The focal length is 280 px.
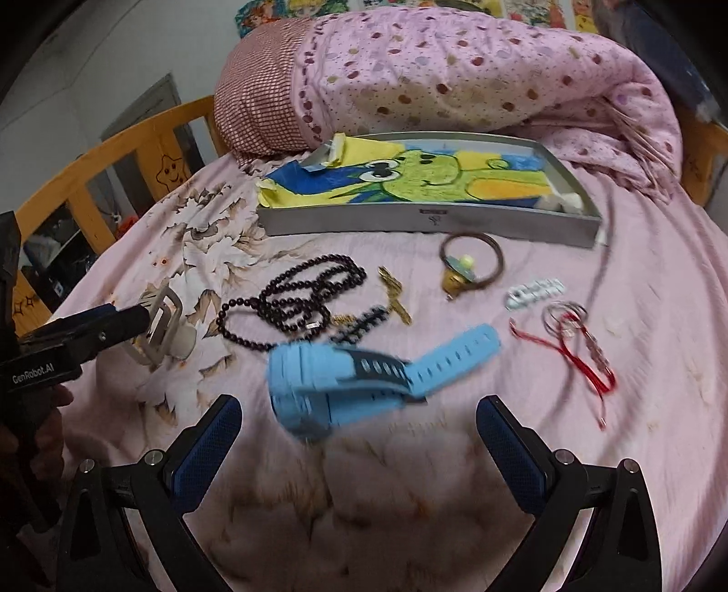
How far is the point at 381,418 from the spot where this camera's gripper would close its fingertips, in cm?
2.1

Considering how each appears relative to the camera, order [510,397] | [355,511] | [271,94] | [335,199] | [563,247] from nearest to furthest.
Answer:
[355,511] < [510,397] < [563,247] < [335,199] < [271,94]

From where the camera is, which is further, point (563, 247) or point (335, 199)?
point (335, 199)

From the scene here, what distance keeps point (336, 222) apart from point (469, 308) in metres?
0.147

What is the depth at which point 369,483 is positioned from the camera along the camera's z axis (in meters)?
0.109

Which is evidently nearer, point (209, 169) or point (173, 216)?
point (173, 216)

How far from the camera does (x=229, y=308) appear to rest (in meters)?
0.207

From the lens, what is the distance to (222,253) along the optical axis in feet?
0.874

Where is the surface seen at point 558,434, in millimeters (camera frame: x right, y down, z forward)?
(101, 59, 106)

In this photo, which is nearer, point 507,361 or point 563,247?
point 507,361

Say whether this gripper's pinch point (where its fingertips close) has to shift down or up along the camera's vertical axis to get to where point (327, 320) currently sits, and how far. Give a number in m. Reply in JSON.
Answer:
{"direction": "up", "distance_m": 0.035}

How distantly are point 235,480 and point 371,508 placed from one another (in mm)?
72

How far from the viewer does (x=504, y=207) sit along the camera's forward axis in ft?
0.625

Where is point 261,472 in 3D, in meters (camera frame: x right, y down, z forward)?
(-0.050, 0.079, 0.121)

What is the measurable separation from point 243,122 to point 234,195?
182mm

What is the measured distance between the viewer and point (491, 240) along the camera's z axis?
0.207m

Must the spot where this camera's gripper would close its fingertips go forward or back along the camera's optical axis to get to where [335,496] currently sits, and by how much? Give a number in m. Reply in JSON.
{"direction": "back", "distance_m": 0.022}

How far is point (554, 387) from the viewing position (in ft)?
0.406

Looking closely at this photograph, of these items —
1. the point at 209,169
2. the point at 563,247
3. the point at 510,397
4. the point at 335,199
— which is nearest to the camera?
the point at 510,397

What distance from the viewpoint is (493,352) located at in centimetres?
12.2

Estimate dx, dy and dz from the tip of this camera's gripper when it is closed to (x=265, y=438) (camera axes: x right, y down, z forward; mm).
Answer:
(-51, 28, 5)

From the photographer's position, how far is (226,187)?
399 mm

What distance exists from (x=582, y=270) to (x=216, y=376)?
28.7 centimetres

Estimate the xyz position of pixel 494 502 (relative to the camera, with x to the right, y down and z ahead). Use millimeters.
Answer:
(60, 82, 94)

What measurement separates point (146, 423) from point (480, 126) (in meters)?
0.535

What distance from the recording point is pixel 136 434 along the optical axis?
0.139m

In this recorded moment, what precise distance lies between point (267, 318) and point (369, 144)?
34.7cm
